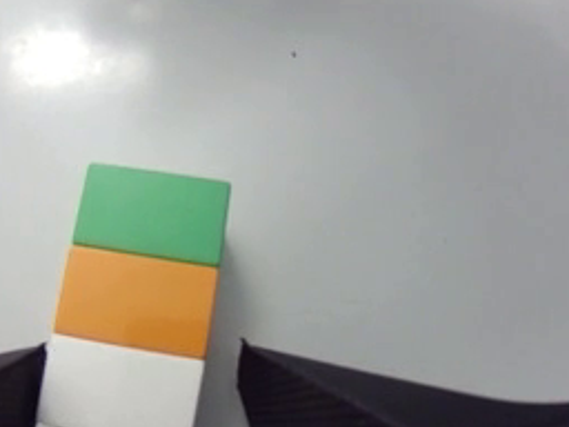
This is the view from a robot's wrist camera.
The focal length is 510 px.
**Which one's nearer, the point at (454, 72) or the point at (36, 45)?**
point at (36, 45)

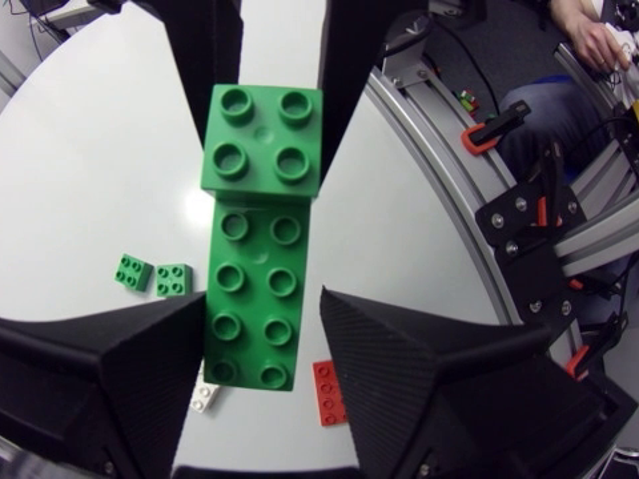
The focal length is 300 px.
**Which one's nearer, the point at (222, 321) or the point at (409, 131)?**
point at (222, 321)

